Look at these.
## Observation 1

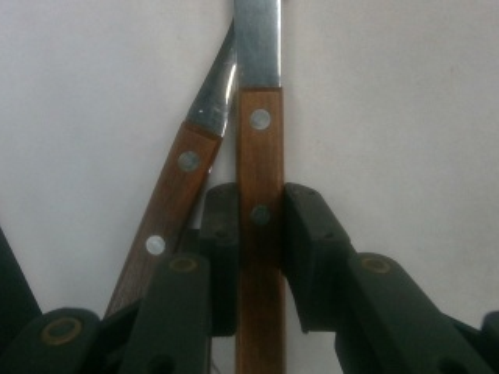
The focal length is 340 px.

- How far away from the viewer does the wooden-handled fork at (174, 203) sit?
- 10 cm
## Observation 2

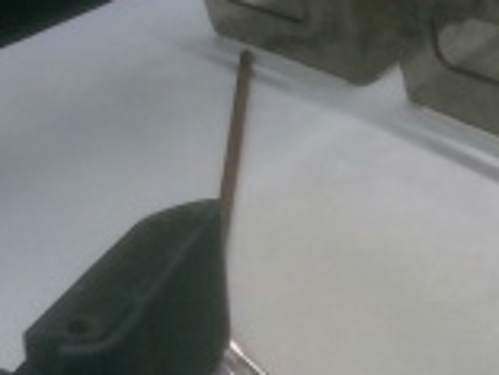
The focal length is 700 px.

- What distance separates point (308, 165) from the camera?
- 34 cm
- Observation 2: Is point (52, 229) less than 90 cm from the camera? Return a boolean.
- true
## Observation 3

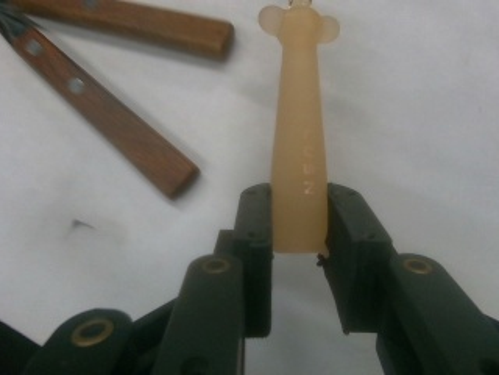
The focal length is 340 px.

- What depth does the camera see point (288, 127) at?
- 8 cm
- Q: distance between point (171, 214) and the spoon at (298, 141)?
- 8 cm
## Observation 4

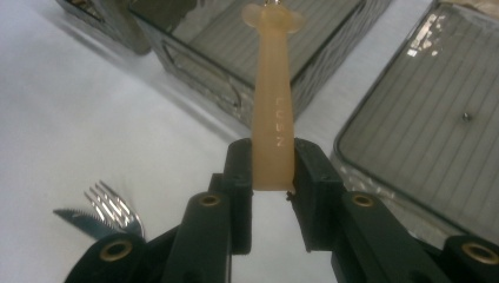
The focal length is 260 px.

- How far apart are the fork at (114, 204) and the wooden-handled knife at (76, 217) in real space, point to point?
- 3 cm
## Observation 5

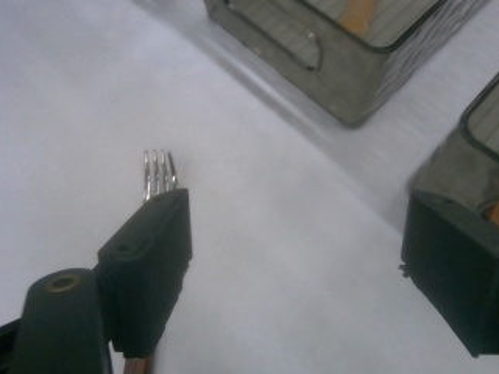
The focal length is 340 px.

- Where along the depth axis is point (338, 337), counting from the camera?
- 18 cm
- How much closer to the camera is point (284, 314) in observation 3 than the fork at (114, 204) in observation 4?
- 9 cm
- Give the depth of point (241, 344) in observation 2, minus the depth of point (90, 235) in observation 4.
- 5 cm
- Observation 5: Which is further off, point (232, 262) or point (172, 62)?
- point (172, 62)
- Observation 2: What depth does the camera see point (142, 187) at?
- 36 cm
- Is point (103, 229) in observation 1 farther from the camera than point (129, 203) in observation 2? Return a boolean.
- false
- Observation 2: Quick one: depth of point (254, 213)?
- 32 cm
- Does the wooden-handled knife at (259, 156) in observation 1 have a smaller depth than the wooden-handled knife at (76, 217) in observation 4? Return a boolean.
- true
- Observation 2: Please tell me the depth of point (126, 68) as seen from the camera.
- 48 cm
